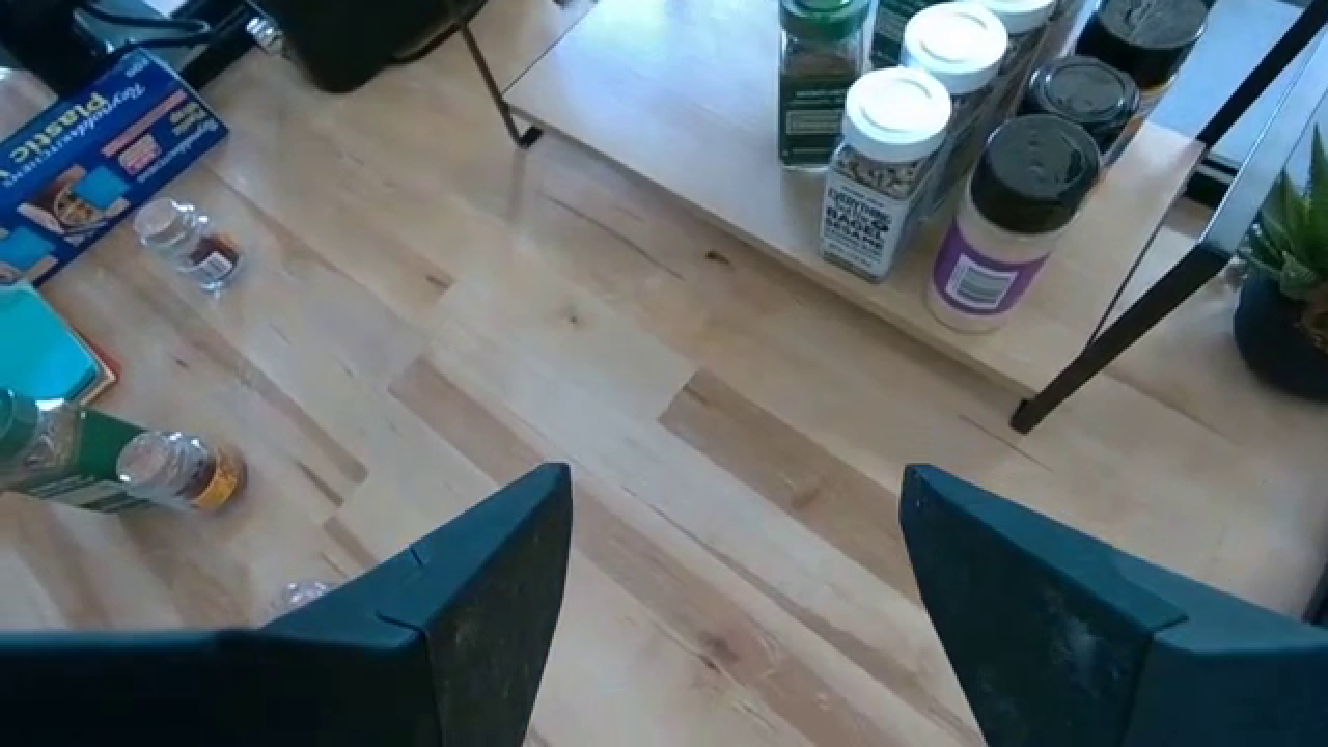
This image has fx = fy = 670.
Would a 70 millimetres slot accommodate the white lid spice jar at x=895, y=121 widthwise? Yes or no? Yes
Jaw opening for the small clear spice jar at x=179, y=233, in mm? That'd be about 41 millimetres.
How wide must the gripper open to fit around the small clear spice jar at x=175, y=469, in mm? I'd estimate 43 millimetres.
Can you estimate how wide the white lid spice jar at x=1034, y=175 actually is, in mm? Somewhere near 43 millimetres.
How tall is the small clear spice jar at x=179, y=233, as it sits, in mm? It stands 60 millimetres high.
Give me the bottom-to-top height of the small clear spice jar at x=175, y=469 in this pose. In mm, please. It stands 60 millimetres high.
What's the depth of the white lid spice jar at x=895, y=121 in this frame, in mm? Close to 286 millimetres.
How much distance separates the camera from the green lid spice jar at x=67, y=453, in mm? It's 361 millimetres away.
